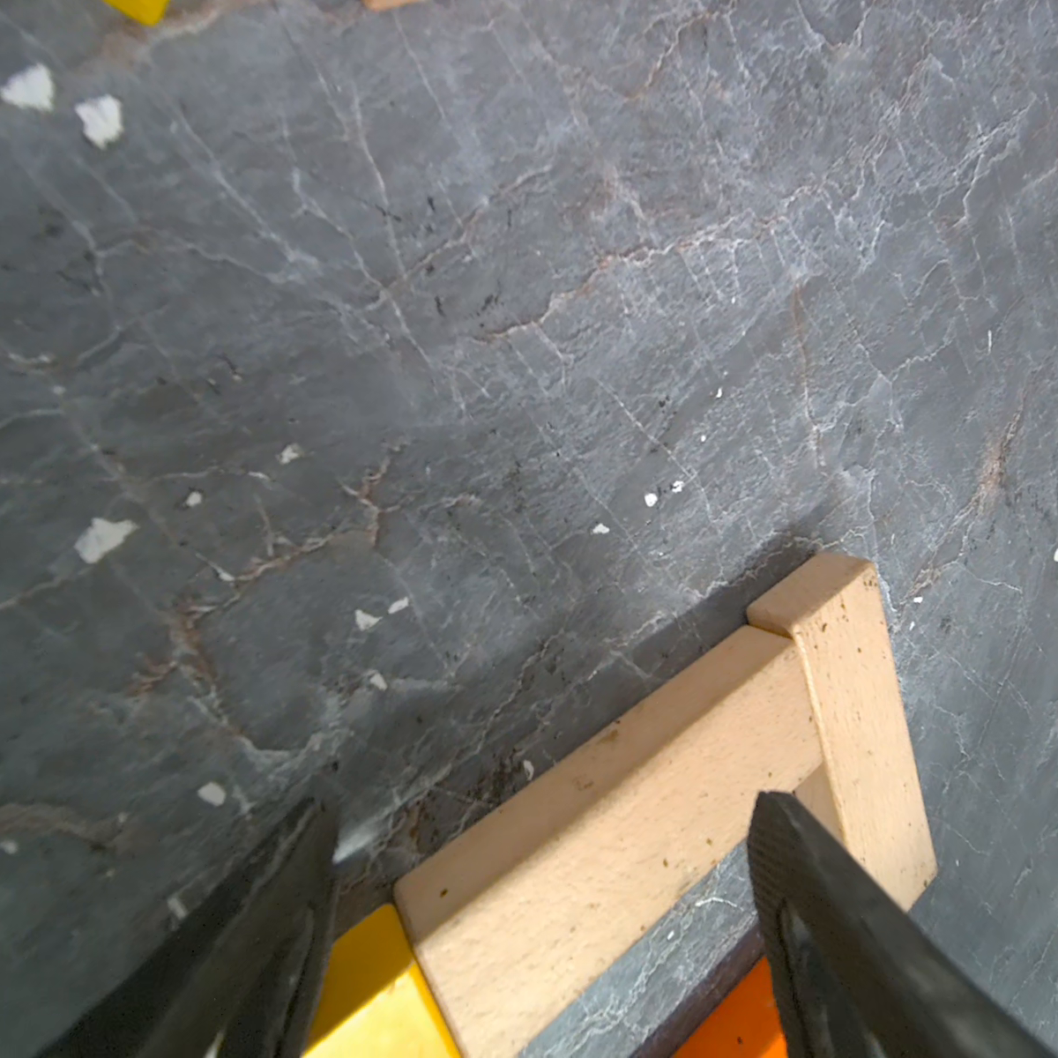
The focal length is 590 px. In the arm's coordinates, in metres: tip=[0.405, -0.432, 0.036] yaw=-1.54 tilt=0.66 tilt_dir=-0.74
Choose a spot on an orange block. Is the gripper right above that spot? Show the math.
Orange block: pixel (739, 1016)
Where the gripper would land: (531, 824)
Gap right in the image ≈ 0.058 m
Gap up in the image ≈ -0.061 m
Image right, in the arm's axes = (cos(yaw), sin(yaw)) = (cos(-1.54), sin(-1.54)) = (0.031, -1.000)
Image up, in the arm's axes = (-sin(yaw), cos(yaw)) = (1.000, 0.031)
Move = gap right × image right + gap up × image up = 0.058 × (0.031, -1.000) + (-0.061) × (1.000, 0.031) = (-0.059, -0.060) m
Goal = tip + move = (0.405, -0.432) + (-0.059, -0.060) = (0.346, -0.492) m
Length of the move = √((-0.059)² + (-0.060)²) = 0.084 m
Lined up (within 0.02 m)? 0.084 ≥ 0.02, so no
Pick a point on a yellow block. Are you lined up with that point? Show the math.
Yellow block: pixel (375, 1016)
Where the gripper would land: (531, 824)
Gap right in the image ≈ -0.027 m
Gap up in the image ≈ -0.019 m
Image right, in the arm's axes = (cos(yaw), sin(yaw)) = (cos(-1.54), sin(-1.54)) = (0.031, -1.000)
Image up, in the arm's axes = (-sin(yaw), cos(yaw)) = (1.000, 0.031)
Move = gap right × image right + gap up × image up = -0.027 × (0.031, -1.000) + (-0.019) × (1.000, 0.031) = (-0.020, 0.026) m
Goal = tip + move = (0.405, -0.432) + (-0.020, 0.026) = (0.385, -0.406) m
Length of the move = √((-0.020)² + 0.026²) = 0.033 m
Lined up (within 0.02 m)? 0.033 ≥ 0.02, so no
